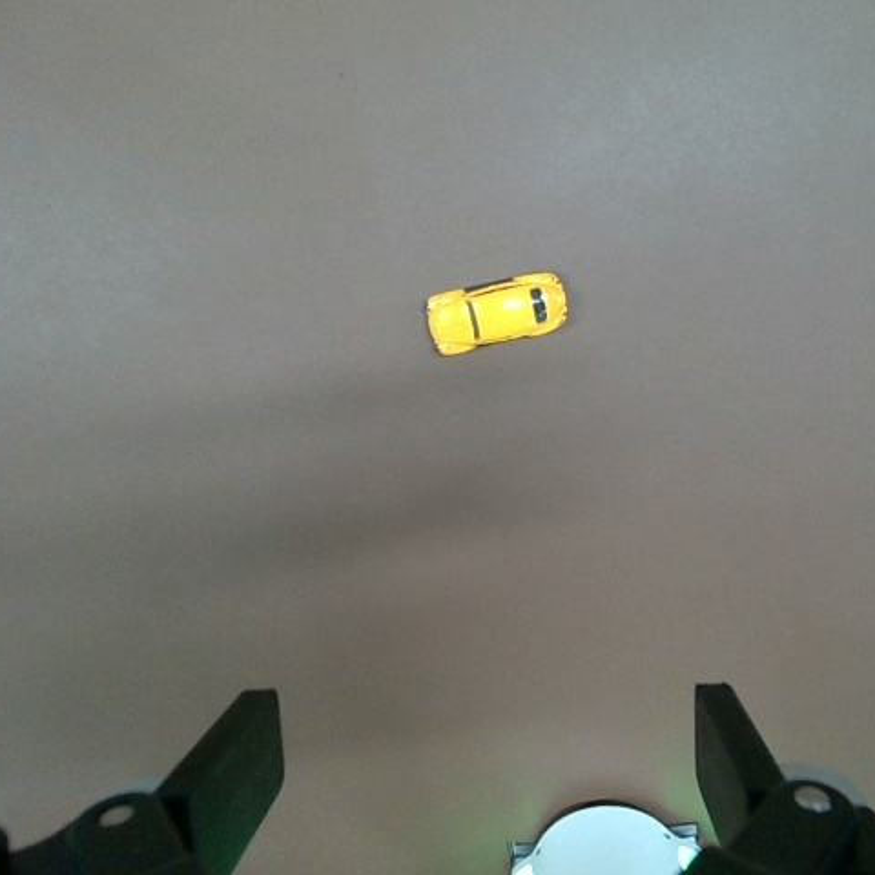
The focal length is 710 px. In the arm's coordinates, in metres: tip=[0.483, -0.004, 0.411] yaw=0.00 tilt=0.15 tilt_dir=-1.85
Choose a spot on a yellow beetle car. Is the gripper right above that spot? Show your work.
Yellow beetle car: pixel (496, 312)
Going straight down, the gripper lands at: (539, 381)
Error right in the picture ≈ -0.028 m
Error up in the picture ≈ 0.057 m
Picture right, in the arm's axes = (cos(yaw), sin(yaw)) = (cos(0.00), sin(0.00)) = (1.000, 0.000)
Picture up, in the arm's axes = (-sin(yaw), cos(yaw)) = (0.000, 1.000)
Move = error right · picture right + error up · picture up = -0.028 · (1.000, 0.000) + 0.057 · (0.000, 1.000) = (-0.028, 0.057) m
Target = tip + move = (0.483, -0.004) + (-0.028, 0.057) = (0.455, 0.053) m
Distance to move = √((-0.028)² + 0.057²) = 0.064 m
Lined up (within 0.02 m)? 0.064 ≥ 0.02, so no
